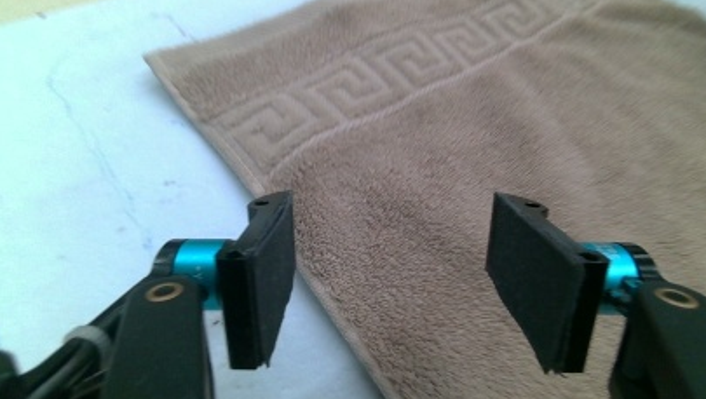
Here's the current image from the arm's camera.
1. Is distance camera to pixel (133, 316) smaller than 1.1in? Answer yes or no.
no
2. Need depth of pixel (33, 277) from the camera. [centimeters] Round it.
around 14cm
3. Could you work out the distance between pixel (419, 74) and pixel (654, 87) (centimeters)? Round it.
around 15cm
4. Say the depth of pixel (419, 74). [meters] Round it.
around 0.21m
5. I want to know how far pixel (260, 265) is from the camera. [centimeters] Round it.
around 7cm
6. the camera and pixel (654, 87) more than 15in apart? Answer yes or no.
no
